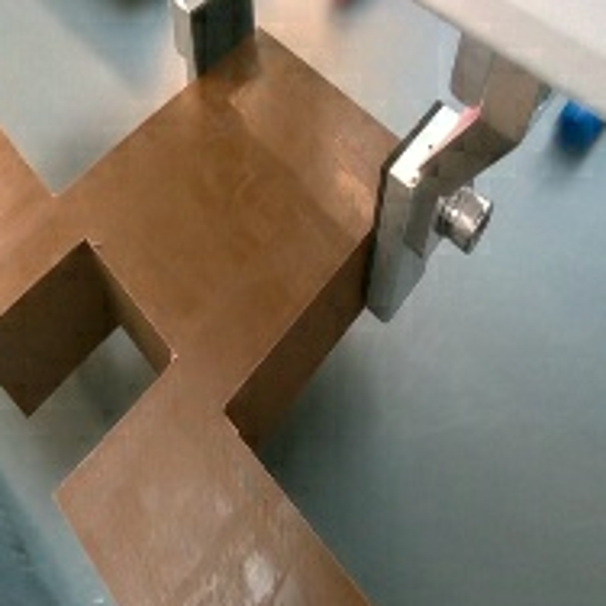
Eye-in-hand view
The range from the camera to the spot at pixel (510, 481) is 159 millimeters.
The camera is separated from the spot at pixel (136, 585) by 86 millimeters.
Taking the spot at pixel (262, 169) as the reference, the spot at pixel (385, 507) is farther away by 25 millimeters.
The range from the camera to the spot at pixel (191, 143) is 132 millimeters.
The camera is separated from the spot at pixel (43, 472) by 153 millimeters.
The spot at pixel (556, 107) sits 232 millimeters from the camera.
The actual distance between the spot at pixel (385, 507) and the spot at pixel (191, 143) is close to 98 millimeters.
